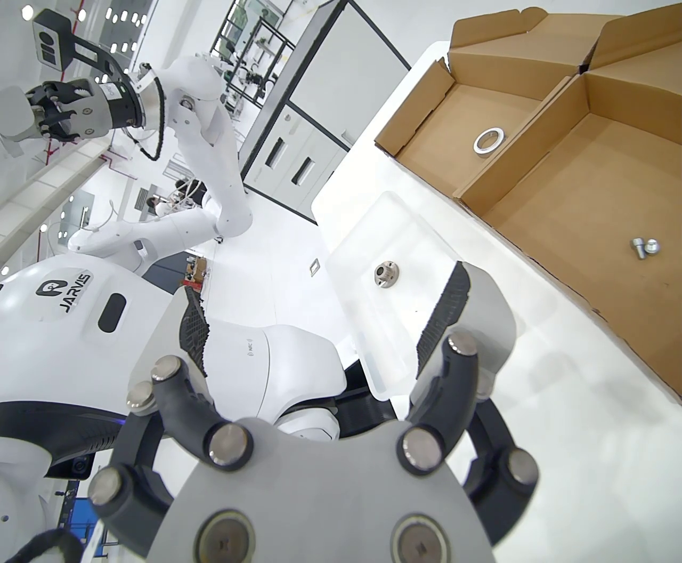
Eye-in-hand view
Of the spot at pixel (518, 389) and the spot at pixel (311, 160), the camera is farther from the spot at pixel (311, 160).
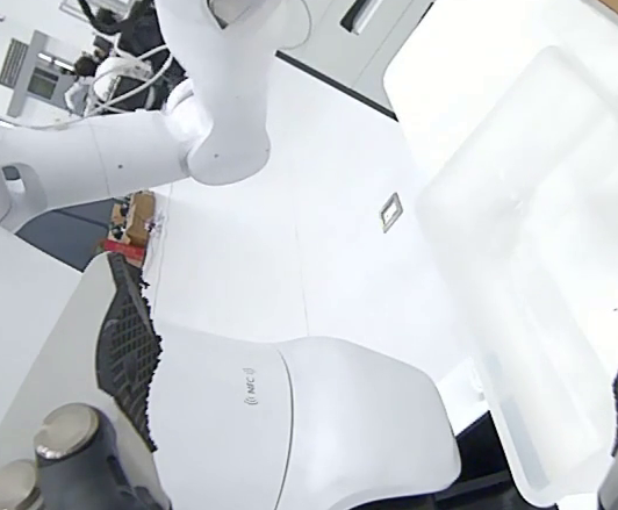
Of the spot at pixel (360, 78) and the spot at pixel (595, 66), the camera is farther from the spot at pixel (360, 78).
